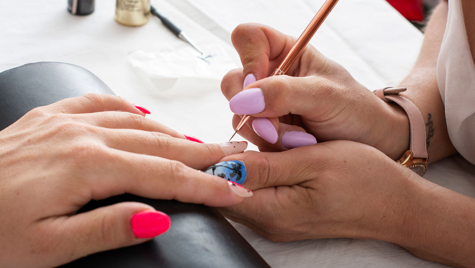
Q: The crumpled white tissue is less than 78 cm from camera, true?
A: Yes
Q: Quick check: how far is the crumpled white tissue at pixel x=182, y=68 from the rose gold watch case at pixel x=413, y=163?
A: 18.6 cm
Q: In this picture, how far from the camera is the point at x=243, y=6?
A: 54.2 cm
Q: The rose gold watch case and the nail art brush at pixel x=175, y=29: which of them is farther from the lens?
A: The nail art brush
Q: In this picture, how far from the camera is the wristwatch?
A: 37.1 cm
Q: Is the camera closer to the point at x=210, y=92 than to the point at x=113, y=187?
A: No
